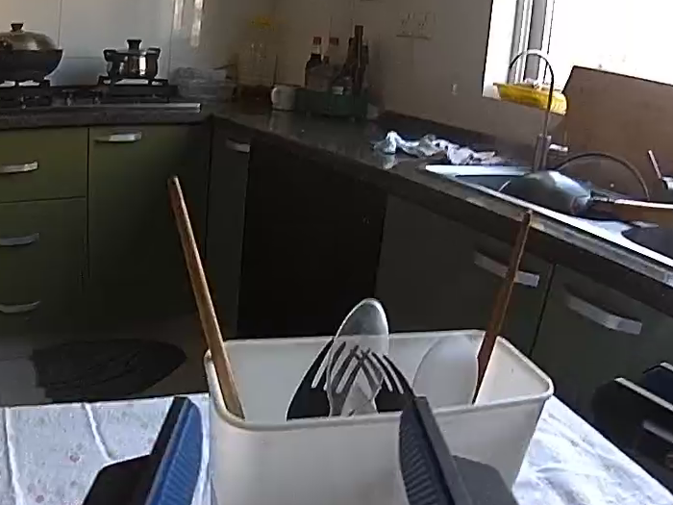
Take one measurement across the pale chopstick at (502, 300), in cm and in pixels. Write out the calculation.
True size ≈ 8.7 cm
Opposite edges: (475, 386), (530, 213)
Size in the image = √((530 - 475)² + (386 - 213)²) = 182 px
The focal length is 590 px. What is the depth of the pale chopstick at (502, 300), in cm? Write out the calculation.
Depth = focal length · true size / size in the image = 590 · 8.7 / 182 = 28.2 cm
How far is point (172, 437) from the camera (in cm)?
10.5
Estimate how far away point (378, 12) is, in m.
1.886
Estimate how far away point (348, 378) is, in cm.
25.8
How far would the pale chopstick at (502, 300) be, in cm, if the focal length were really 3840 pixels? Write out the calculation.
Depth = focal length · true size / size in the image = 3840 · 8.7 / 182 = 183.6 cm
